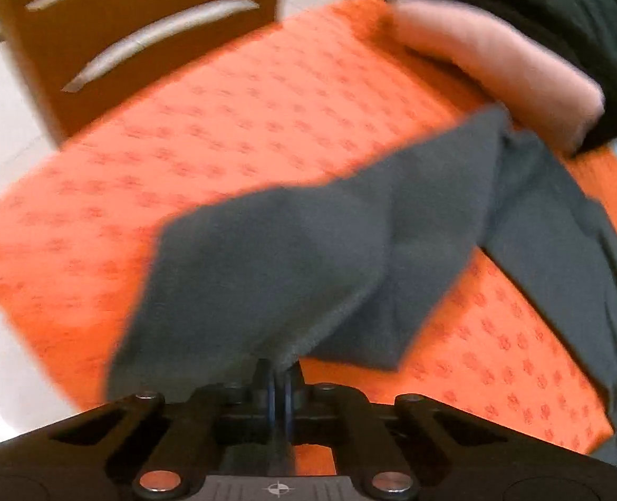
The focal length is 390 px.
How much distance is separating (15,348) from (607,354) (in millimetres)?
1116

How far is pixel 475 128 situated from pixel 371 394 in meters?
0.175

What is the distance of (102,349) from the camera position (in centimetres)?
16.6

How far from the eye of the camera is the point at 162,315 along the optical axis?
160mm

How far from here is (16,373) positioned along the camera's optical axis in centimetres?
74.2

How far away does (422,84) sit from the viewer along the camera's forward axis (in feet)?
1.073

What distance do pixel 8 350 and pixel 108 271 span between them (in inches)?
35.25

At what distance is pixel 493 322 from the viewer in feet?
0.767

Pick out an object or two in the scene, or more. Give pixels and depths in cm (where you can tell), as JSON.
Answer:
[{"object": "orange patterned tablecloth", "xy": [189, 131], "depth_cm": 23.6}, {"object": "dark grey garment", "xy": [283, 264]}]

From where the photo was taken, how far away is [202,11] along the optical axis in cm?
44.6

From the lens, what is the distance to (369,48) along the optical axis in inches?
13.05

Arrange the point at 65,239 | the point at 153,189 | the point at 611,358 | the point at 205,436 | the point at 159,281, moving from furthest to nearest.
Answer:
the point at 611,358 → the point at 153,189 → the point at 65,239 → the point at 159,281 → the point at 205,436

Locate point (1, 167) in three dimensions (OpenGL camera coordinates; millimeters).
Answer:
(-963, 283, -958)

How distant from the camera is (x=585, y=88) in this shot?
22.0cm

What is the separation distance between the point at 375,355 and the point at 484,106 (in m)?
0.284

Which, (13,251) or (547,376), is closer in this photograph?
(13,251)

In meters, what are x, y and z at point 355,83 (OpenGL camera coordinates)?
(0.040, 0.136, -0.300)

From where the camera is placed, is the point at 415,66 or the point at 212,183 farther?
the point at 415,66
